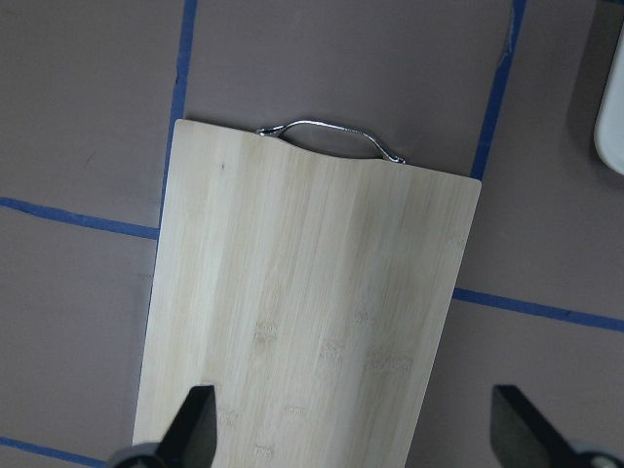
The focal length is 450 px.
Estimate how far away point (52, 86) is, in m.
0.366
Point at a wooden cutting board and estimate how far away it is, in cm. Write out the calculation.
Location: (308, 265)
Endpoints: (153, 283), (438, 342)
Span in the image = sqrt((438 - 153)**2 + (342 - 283)**2) = 291 px
Real span ~ 24.1 cm
Distance = focal length * real span / span in the image = 450 * 24.1 / 291 = 37.3 cm
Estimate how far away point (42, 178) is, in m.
0.382
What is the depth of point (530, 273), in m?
0.364
